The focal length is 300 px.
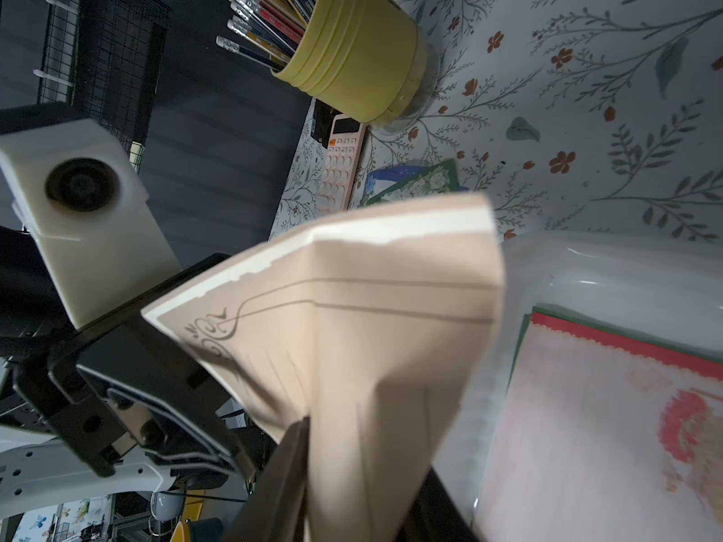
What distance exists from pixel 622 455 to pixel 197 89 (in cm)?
67.0

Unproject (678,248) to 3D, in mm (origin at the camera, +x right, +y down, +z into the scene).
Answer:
(177, -12, 176)

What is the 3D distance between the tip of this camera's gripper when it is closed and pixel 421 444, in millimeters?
44

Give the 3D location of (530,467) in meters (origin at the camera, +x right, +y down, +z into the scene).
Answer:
(0.115, 0.125, 0.214)

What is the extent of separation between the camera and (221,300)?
0.089 meters

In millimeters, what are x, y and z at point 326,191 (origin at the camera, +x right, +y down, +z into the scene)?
(-57, -117, 475)

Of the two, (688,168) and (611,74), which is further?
(611,74)

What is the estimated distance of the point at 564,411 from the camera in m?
0.203

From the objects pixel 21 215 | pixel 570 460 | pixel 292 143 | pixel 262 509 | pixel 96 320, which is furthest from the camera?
pixel 292 143

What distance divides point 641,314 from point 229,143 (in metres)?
0.621

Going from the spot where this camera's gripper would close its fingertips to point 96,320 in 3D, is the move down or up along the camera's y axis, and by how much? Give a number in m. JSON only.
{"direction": "up", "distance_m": 0.030}

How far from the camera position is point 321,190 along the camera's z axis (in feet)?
1.589

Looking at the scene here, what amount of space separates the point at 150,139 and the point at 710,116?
66.2 centimetres

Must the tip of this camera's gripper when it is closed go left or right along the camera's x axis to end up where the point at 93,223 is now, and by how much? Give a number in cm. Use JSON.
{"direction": "left", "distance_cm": 9.4}

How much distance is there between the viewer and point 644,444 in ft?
0.567

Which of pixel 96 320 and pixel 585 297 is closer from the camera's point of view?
pixel 96 320

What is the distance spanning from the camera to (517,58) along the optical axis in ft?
0.878

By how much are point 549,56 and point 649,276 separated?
0.176 meters

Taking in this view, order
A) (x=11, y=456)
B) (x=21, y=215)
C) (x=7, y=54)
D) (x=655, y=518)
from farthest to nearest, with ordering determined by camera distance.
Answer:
(x=7, y=54) > (x=11, y=456) > (x=655, y=518) > (x=21, y=215)

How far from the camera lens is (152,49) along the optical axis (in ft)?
1.195

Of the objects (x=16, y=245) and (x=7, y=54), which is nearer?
(x=16, y=245)

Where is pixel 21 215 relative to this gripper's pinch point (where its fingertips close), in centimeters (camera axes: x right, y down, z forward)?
(-11.4, -6.7, 0.4)

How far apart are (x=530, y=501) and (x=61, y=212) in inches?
11.48

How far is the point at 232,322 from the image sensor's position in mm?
92

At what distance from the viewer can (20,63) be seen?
15.34 inches

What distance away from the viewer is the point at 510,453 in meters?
0.226

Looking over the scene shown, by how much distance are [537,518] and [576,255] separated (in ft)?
0.542
